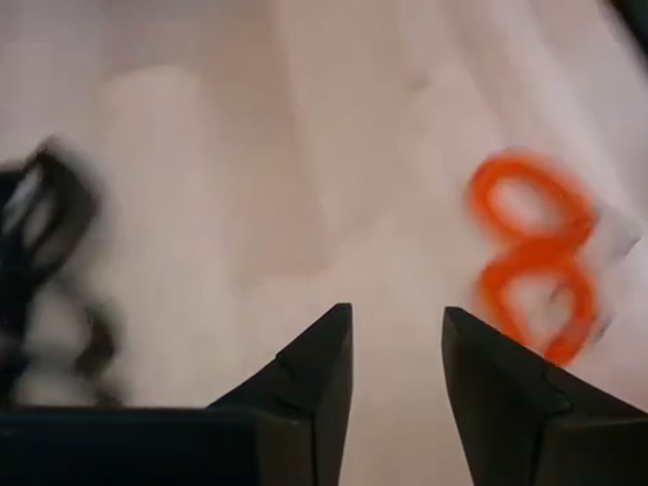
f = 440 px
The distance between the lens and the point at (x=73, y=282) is 0.197 meters.
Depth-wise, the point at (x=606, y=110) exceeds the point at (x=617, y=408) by 0.169 meters.
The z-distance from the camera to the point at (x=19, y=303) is 0.189 meters.
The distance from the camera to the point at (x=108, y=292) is 0.195 meters.
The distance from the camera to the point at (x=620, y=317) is 0.184 meters.
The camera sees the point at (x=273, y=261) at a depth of 0.198 meters.
